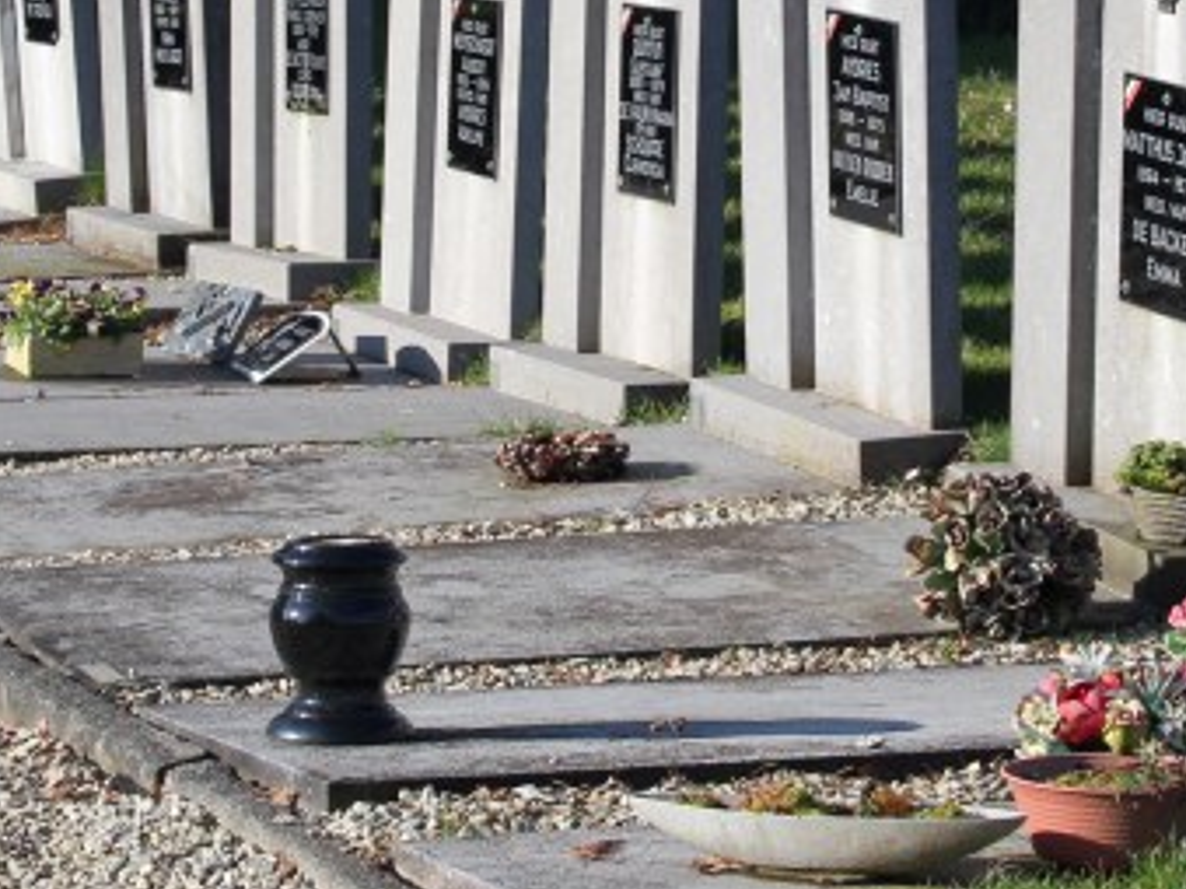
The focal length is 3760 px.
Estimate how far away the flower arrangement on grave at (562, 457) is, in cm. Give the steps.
Edges: (493, 457), (630, 457)
Physical size ≈ 36.0 cm
Apparent size = 630 − 493 = 137 px
Depth = focal length × physical size ÷ apparent size = 3760 × 36.0 ÷ 137 = 988.0 cm
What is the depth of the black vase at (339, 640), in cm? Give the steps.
Edges: (339, 536), (339, 745)
Physical size ≈ 39.0 cm
Apparent size = 745 − 536 = 209 px
Depth = focal length × physical size ÷ apparent size = 3760 × 39.0 ÷ 209 = 701.6 cm
